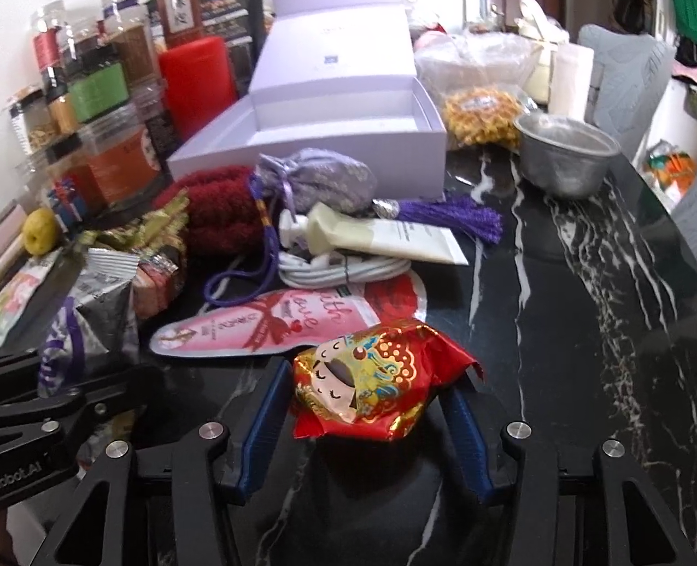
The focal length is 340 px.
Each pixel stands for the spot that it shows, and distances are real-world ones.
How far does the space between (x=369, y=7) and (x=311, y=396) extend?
584 mm

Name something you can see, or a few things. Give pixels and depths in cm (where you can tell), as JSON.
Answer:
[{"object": "metal bowl", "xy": [564, 159], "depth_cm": 20.1}, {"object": "black marble table", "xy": [564, 339], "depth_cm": 14.7}, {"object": "pink sachet", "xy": [285, 328], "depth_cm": 16.5}, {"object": "open lavender box", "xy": [318, 131]}, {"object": "red foil snack packet", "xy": [373, 372], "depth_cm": 9.9}]

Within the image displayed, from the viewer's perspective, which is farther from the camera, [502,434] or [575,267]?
[575,267]

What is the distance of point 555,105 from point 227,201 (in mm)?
378

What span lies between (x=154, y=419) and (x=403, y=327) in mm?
133

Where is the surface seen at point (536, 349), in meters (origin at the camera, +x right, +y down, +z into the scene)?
(0.093, 0.034, 0.147)

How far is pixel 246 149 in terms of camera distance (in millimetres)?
225

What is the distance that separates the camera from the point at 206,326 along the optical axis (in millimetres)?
174

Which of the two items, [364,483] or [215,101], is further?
[215,101]

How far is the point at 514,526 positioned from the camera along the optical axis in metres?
0.046

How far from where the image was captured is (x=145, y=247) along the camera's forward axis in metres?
0.169

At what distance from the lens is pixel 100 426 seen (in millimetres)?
106

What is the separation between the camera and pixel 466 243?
20.9cm

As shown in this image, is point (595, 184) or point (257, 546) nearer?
point (257, 546)

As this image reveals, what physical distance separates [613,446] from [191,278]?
23.8 cm

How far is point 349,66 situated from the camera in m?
0.372

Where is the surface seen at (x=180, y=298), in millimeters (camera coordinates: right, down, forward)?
(-110, 11, 201)

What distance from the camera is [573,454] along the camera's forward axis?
0.064 m
